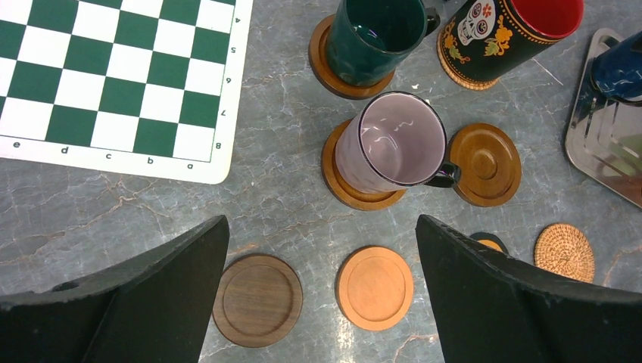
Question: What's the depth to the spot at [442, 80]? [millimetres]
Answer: 434 mm or so.

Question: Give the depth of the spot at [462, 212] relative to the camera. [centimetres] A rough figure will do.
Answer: Around 41 cm.

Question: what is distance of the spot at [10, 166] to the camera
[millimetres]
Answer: 293 mm from the camera.

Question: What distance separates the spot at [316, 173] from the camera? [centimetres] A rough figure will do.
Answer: 37 cm.

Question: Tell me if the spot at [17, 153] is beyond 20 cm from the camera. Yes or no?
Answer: yes

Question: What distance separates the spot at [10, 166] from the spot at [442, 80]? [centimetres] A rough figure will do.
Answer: 48 cm or so.

